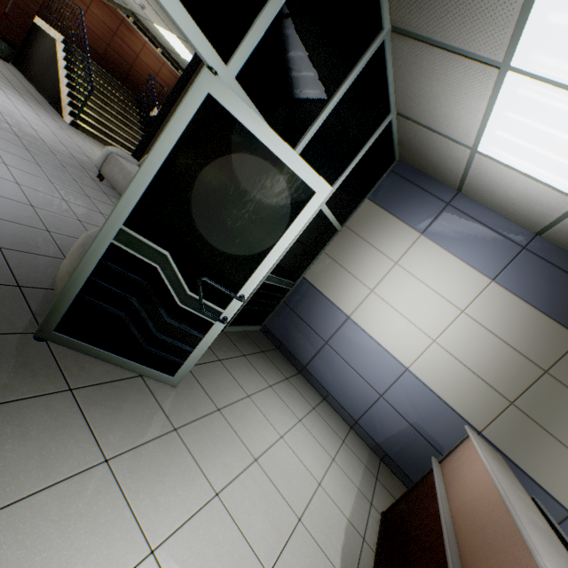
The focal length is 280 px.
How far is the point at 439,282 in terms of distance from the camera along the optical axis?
144 inches

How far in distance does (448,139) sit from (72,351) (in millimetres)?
3845

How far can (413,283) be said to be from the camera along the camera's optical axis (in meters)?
3.79

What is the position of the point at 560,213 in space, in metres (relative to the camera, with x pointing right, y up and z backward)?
(2.65, 0.68, -2.72)

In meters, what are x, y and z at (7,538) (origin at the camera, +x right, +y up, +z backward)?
(-1.07, -0.98, -1.09)

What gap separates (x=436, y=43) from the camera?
211 centimetres

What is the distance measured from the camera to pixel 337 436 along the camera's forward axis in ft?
11.3

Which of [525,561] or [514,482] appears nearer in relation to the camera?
[525,561]

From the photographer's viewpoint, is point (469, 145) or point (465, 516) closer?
point (465, 516)

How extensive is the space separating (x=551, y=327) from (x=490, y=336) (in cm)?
59

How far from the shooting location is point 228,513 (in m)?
1.75

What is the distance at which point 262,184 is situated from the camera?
73.1 inches

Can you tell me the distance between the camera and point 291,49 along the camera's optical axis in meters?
1.81

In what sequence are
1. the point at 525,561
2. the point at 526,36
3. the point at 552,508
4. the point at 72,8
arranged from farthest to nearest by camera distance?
the point at 72,8
the point at 552,508
the point at 526,36
the point at 525,561

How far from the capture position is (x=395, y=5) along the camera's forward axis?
205 centimetres

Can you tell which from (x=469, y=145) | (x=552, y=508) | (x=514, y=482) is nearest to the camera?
(x=514, y=482)

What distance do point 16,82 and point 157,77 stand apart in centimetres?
664

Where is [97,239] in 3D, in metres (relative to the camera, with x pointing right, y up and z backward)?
(-1.13, 0.27, -1.72)

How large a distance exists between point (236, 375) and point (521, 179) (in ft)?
11.2

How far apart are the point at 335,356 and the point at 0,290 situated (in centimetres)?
358

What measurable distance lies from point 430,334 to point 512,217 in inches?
65.5

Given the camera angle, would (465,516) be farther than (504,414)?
No

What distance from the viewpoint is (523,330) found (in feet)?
10.7
